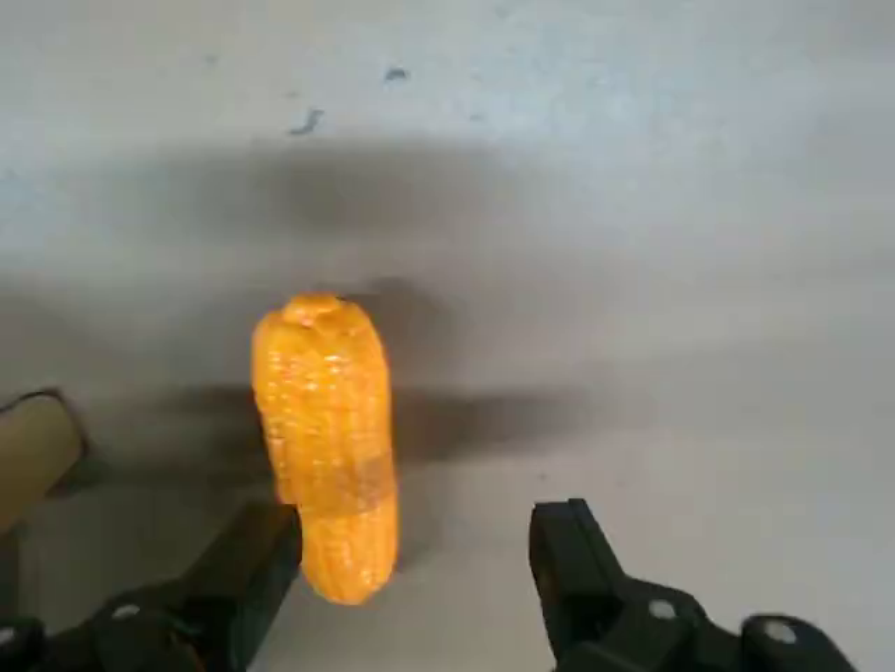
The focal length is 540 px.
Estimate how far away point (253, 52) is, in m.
0.180
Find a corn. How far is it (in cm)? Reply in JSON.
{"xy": [318, 357], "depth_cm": 17.1}
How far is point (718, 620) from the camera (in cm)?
26.5
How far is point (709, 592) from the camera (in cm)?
25.9
